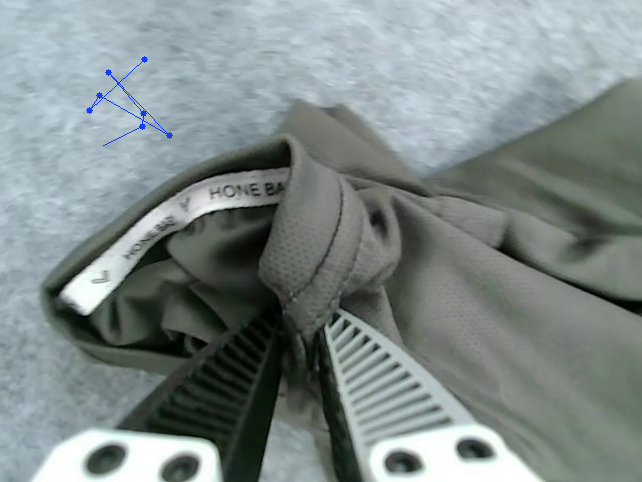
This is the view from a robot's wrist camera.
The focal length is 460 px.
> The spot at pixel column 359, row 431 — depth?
3.1 inches
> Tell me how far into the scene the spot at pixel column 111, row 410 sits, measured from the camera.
5.9 inches
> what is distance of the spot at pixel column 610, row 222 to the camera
6.2 inches
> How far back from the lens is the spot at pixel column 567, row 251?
6.2 inches
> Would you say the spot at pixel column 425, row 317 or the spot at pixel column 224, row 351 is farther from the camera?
The spot at pixel column 425, row 317
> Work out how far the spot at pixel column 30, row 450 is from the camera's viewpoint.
5.7 inches
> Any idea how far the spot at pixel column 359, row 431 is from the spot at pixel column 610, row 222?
5.1 inches
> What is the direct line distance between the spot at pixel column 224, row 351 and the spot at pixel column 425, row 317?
2.8 inches
